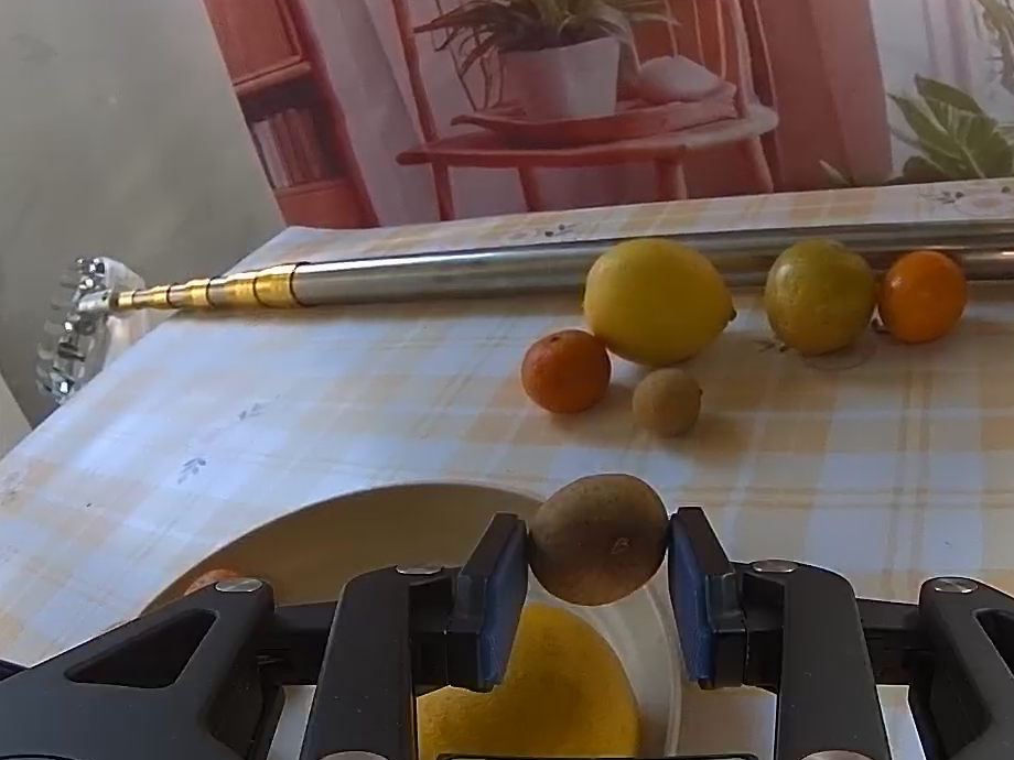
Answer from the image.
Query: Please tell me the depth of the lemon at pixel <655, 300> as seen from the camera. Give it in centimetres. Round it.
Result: 34 cm
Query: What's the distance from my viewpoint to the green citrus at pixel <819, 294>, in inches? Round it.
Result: 13 in
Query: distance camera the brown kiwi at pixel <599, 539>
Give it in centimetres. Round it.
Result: 14 cm
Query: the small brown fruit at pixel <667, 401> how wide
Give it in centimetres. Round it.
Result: 3 cm
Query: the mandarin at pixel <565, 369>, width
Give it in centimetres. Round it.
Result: 4 cm
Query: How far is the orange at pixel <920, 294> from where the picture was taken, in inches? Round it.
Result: 13 in
